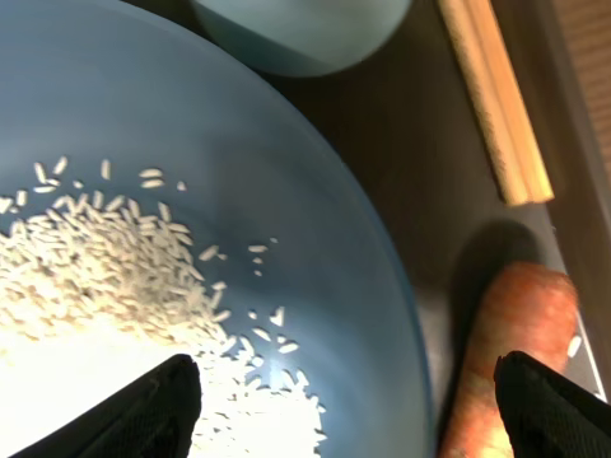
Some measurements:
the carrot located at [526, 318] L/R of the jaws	right
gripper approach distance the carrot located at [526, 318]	0.022 metres
